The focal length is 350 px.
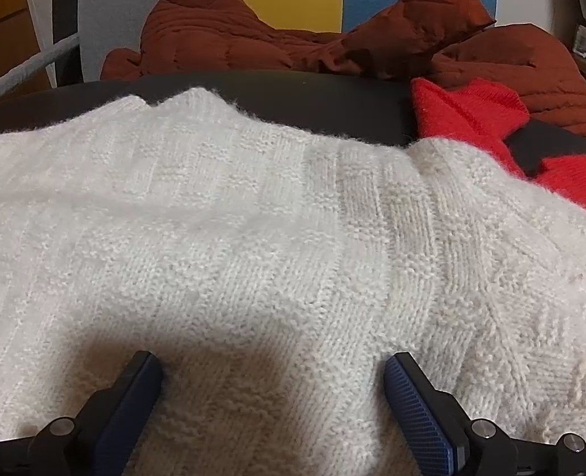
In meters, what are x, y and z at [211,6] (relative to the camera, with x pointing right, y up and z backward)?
(-0.149, 0.454, -0.552)

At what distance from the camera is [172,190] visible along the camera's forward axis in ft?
0.537

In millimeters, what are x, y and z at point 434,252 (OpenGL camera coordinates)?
(54, -5, -125)

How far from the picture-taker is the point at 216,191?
16.4 centimetres

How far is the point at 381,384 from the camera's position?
10.2cm

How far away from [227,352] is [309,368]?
27mm

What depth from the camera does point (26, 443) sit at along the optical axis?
0.054 meters

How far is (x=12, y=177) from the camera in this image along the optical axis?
0.175 metres

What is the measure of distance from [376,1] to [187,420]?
0.850 m

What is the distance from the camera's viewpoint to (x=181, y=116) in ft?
0.674

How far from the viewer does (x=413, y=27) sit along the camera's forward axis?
280 millimetres

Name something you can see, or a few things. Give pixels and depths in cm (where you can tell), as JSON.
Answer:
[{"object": "rust-brown jacket", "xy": [330, 42]}, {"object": "dark table", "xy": [330, 92], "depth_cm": 28.6}, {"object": "white knit sweater", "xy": [217, 262], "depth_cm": 12.5}]

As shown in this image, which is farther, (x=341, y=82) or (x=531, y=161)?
(x=341, y=82)

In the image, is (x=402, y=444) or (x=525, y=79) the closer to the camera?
(x=402, y=444)

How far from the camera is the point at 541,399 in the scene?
0.270 feet

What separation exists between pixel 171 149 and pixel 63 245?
0.081 metres

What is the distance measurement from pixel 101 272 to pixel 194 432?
72mm

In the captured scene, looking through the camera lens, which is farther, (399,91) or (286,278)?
(399,91)
